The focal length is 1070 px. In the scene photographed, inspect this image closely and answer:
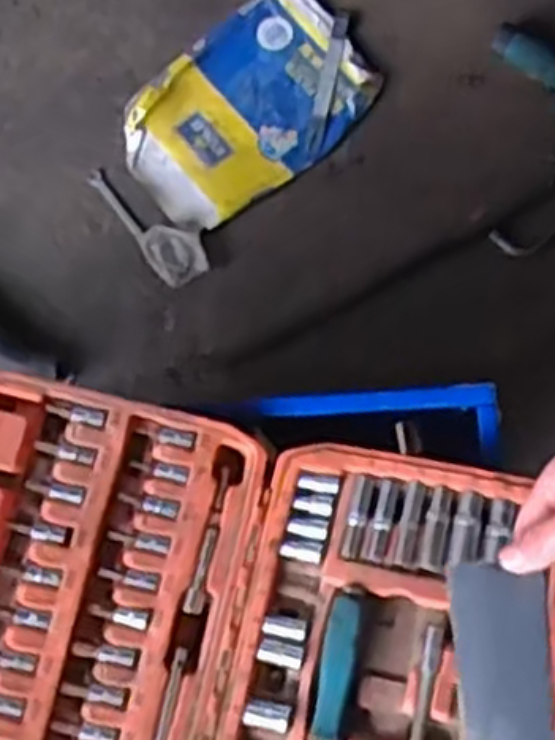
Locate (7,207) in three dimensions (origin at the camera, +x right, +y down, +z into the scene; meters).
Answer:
(-0.359, -0.218, 1.437)

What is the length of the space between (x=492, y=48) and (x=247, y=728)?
1.085 metres

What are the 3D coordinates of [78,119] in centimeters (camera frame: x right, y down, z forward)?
(-26.0, -33.0, 139.9)

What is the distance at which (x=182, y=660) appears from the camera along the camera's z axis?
0.630 metres

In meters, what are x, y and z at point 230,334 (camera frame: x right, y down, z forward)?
(-0.059, -0.047, 1.361)

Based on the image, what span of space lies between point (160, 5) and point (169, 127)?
181mm

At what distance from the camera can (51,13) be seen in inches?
57.18

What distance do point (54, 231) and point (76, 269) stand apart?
0.067 metres

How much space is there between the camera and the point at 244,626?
0.634 m

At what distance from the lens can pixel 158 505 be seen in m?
0.652

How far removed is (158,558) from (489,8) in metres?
1.072

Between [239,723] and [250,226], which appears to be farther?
[250,226]

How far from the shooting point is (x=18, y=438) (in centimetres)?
64.5

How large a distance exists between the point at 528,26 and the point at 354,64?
10.32 inches

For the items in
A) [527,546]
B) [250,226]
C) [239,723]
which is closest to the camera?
[527,546]

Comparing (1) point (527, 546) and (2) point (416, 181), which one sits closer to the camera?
(1) point (527, 546)

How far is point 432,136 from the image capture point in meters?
1.414

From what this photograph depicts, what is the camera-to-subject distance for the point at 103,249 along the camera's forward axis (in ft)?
4.567

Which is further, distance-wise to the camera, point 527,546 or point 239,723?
point 239,723

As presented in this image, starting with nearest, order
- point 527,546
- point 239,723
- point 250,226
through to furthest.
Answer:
point 527,546
point 239,723
point 250,226

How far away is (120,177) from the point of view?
4.598ft

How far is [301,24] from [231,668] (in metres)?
1.012

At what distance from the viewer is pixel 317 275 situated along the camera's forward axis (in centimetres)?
139.9
